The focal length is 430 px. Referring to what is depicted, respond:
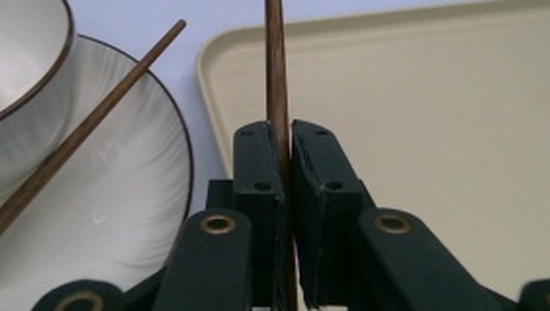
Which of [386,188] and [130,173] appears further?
[386,188]

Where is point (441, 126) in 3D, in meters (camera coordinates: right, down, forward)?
(0.091, -0.017, 0.242)

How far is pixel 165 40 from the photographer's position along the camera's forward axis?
0.205 metres

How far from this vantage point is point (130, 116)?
20.1 cm

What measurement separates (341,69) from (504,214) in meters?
0.114

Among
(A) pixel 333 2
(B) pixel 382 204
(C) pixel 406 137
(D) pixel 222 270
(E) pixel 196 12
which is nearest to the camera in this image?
(D) pixel 222 270

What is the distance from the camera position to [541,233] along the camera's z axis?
211 mm

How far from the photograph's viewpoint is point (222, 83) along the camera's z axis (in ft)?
0.775

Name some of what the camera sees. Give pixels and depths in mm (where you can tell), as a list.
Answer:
- plate [116, 192]: 184 mm
- brown chopstick [275, 36]

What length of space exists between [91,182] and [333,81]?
0.478 feet

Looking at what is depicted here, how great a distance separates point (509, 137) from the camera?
0.806 feet

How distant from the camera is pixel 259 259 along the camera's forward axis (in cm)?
8.0

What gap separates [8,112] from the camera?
0.122 m

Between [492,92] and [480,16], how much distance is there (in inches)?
2.96

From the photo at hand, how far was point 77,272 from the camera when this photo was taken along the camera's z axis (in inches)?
6.37

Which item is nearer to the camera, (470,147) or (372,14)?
(470,147)

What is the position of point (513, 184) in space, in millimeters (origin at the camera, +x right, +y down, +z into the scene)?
(119, 14, 226)

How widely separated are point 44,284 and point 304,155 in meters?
0.126
